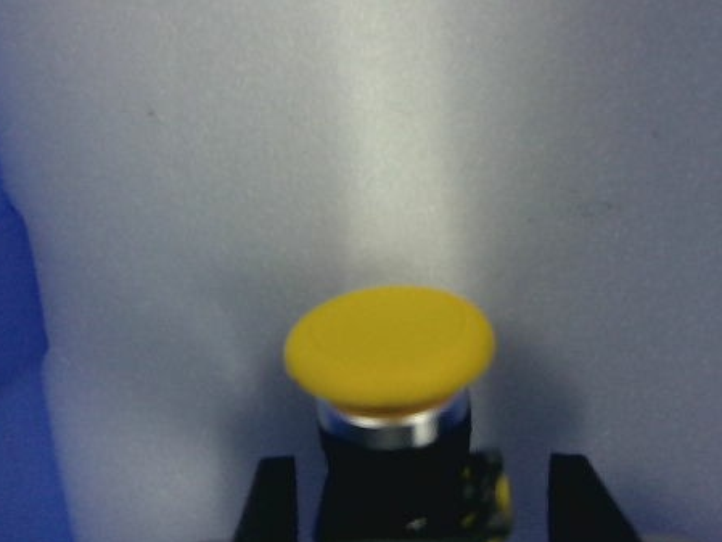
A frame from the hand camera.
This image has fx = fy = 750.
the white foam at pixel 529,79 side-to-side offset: 2.1 cm right
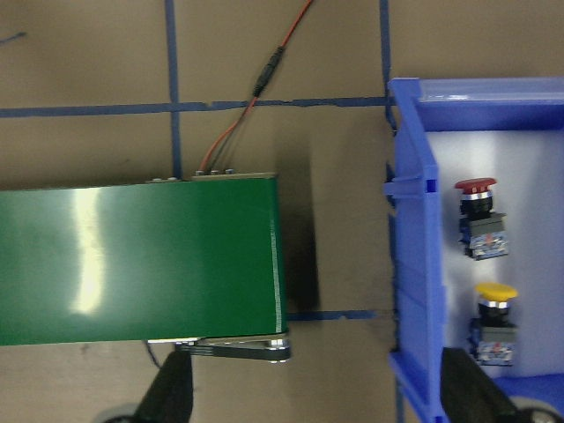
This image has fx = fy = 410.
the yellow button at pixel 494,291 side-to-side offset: 19.5 cm right
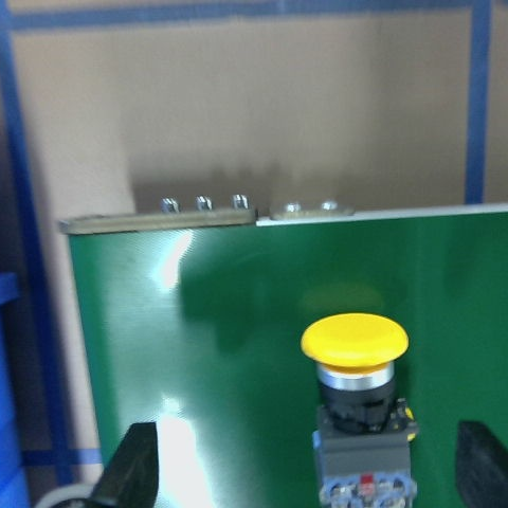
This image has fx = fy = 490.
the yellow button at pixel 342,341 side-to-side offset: 1.4 cm right
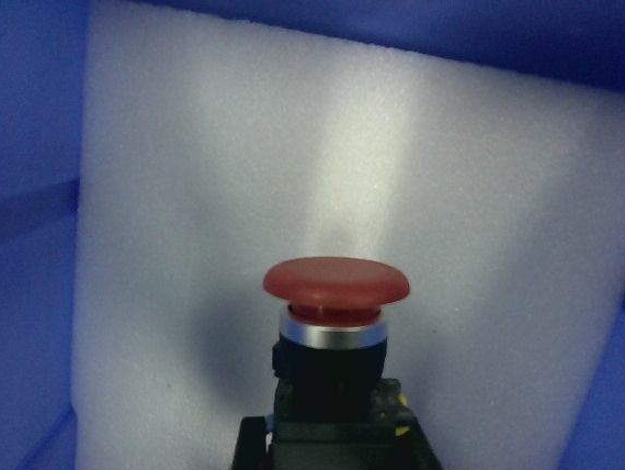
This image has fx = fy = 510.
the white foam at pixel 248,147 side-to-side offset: 2.5 cm left
